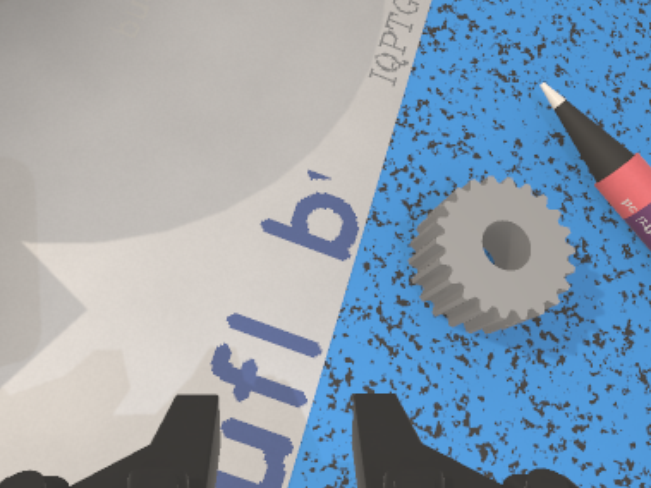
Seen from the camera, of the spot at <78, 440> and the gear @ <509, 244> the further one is the gear @ <509, 244>.
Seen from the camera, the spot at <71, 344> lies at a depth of 16.7 centimetres.
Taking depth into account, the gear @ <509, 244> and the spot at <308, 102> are 6.4 centimetres apart.
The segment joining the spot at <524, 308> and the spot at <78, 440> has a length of 10.4 centimetres.
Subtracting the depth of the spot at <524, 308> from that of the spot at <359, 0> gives 3.7 centimetres.
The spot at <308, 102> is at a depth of 19.9 centimetres.
